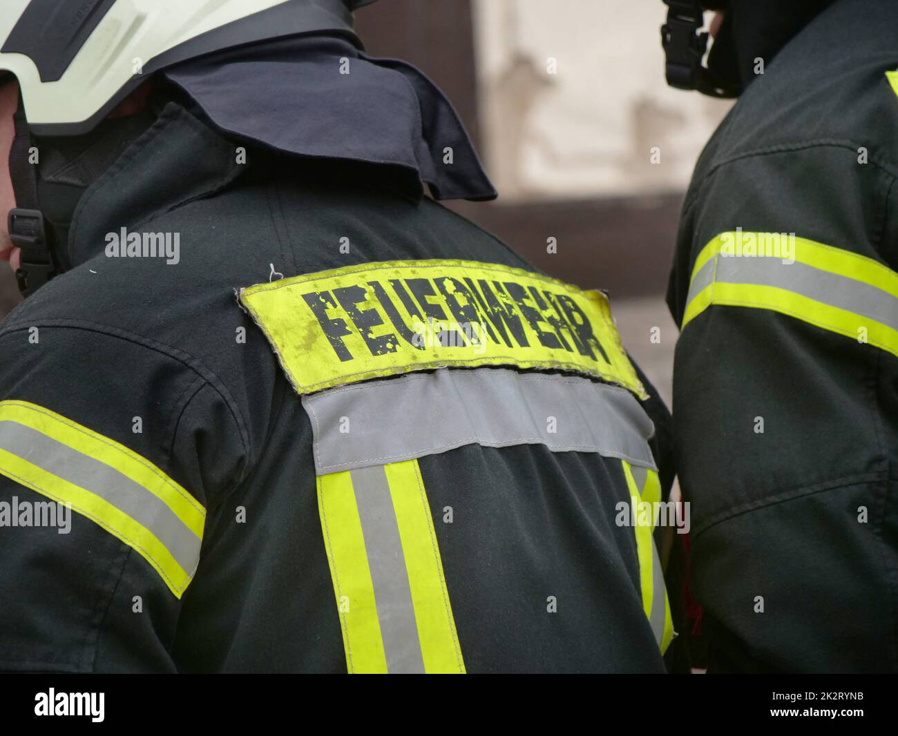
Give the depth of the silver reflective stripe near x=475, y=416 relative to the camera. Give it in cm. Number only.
134.4
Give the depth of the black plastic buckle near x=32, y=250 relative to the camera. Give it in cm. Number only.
147.3
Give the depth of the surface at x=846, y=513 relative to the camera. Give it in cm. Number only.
140.7
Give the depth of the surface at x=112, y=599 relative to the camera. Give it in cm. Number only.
120.1
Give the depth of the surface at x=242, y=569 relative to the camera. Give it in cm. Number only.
126.9
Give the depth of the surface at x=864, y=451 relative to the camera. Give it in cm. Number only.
141.0
